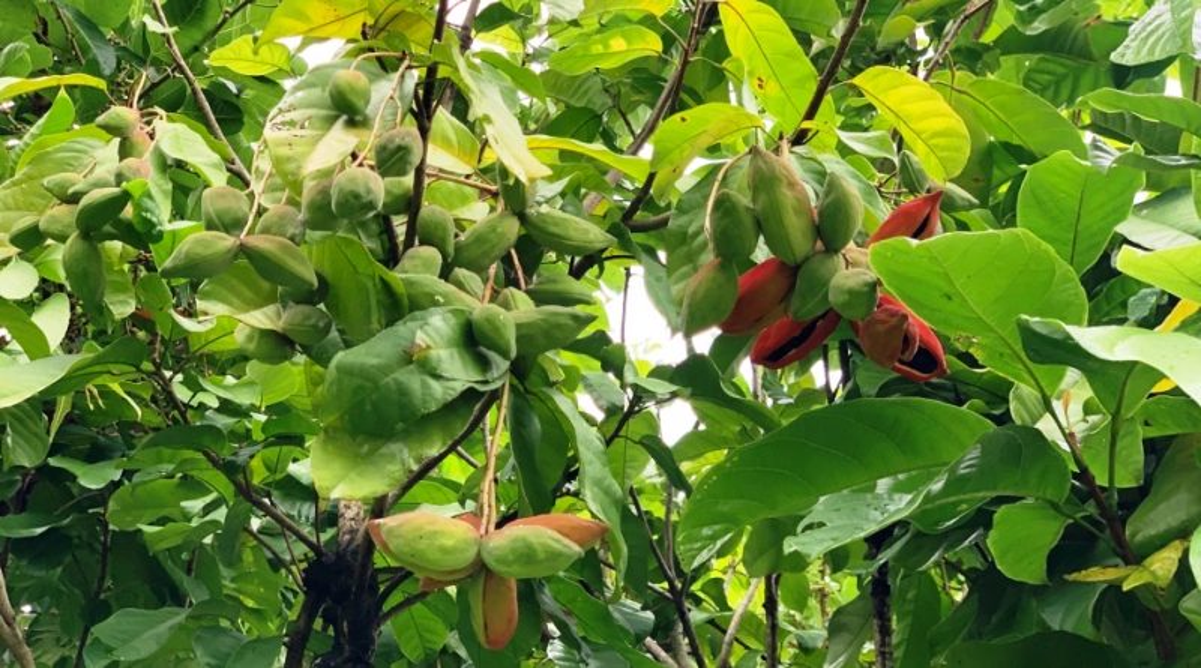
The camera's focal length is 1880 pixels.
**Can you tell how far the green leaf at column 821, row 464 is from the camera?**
roughly 47.9 in

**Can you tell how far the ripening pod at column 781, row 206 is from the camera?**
roughly 47.2 in

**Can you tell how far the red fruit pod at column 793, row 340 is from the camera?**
roughly 50.7 in

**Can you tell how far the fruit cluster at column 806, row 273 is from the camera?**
roughly 47.3 in

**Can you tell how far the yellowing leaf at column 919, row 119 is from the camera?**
roughly 53.6 in

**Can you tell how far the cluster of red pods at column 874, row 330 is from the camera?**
roughly 48.0 in

